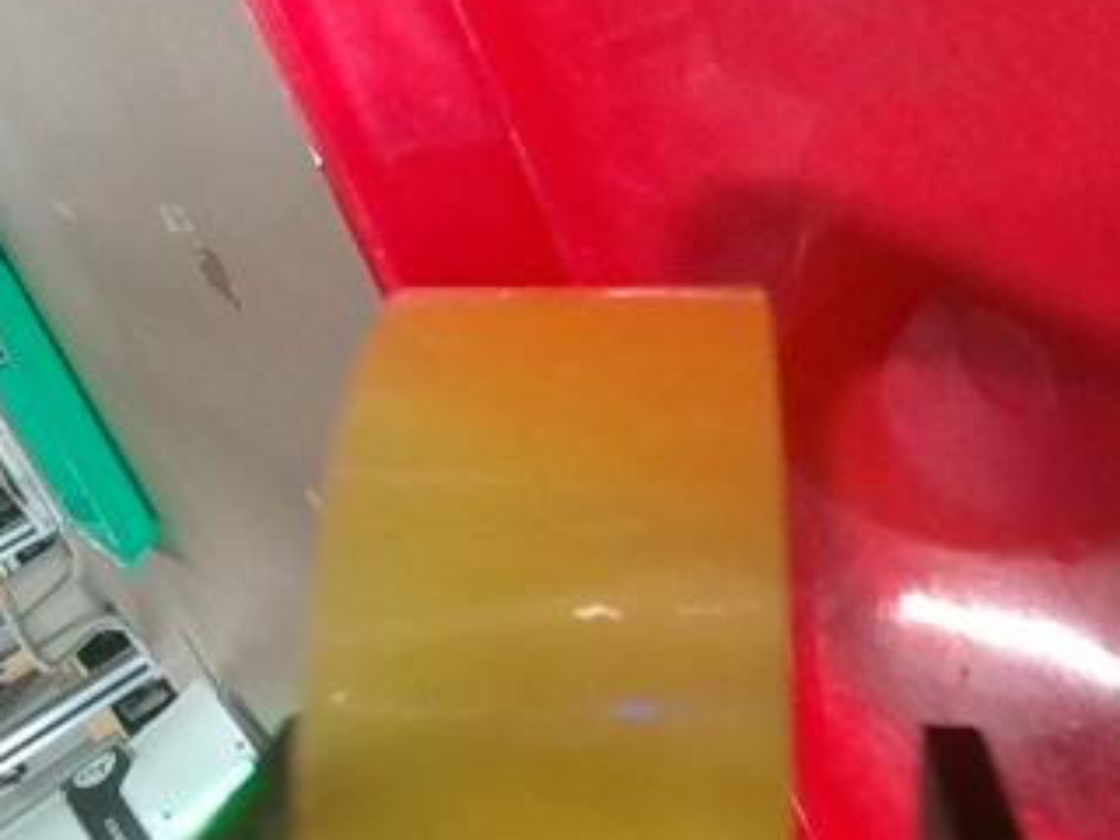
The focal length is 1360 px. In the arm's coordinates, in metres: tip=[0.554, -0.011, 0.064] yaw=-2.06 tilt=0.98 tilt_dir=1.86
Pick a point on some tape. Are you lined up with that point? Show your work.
Tape: at (547, 708)
Where the gripper would land if it went straight down: (985, 485)
Offset right in the image ≈ 0.005 m (measured in the arm's xy plane; from this camera angle, the point appears left of the landing spot)
Offset up in the image ≈ 0.040 m (measured in the arm's xy plane; from this camera angle, the point appears below the landing spot)
Image right, in the arm's axes = (cos(yaw), sin(yaw)) = (cos(-2.06), sin(-2.06)) = (-0.470, -0.883)
Image up, in the arm's axes = (-sin(yaw), cos(yaw)) = (0.883, -0.470)
Move = offset right × image right + offset up × image up = 0.005 × (-0.470, -0.883) + 0.040 × (0.883, -0.470) = (0.033, -0.023) m
New position = tip + move = (0.554, -0.011) + (0.033, -0.023) = (0.587, -0.034) m
Length of the move = √(0.033² + (-0.023)²) = 0.040 m
Lined up (within 0.02 m)? 0.040 ≥ 0.02, so no
